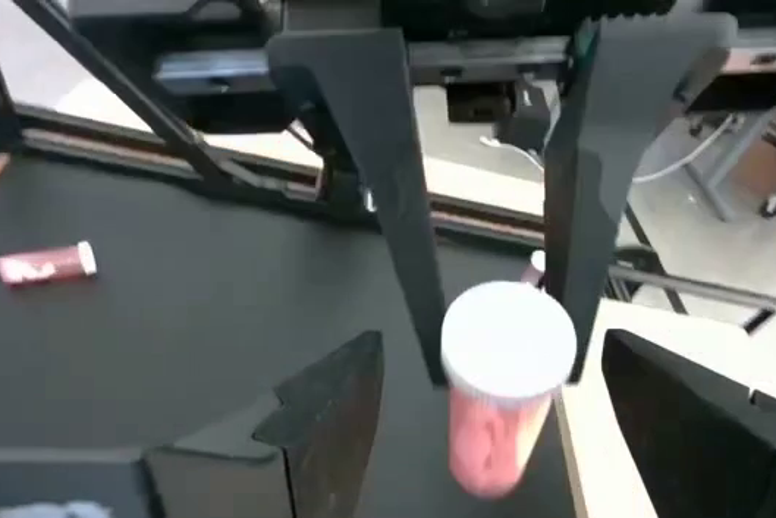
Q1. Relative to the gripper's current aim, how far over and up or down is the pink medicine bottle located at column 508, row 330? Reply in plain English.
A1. Centering the claw on the pink medicine bottle located at column 508, row 330 means moving it 0.2cm to the right and 0.9cm up.

